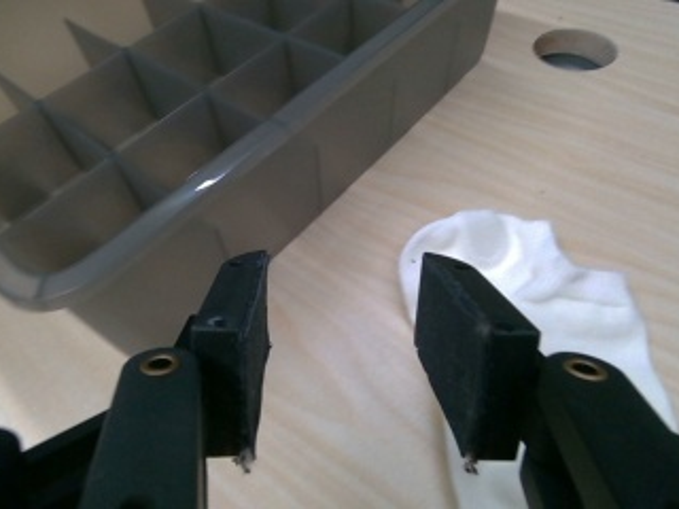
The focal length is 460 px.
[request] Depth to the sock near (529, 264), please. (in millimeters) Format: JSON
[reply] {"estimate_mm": 208}
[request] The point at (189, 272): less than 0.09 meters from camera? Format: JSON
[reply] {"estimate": false}
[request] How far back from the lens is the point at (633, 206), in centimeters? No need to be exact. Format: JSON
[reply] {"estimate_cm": 23}
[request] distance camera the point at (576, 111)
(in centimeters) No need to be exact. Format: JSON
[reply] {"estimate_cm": 28}
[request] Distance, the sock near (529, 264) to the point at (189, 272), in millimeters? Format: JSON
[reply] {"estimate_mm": 144}
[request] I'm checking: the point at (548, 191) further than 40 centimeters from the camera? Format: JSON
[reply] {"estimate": false}
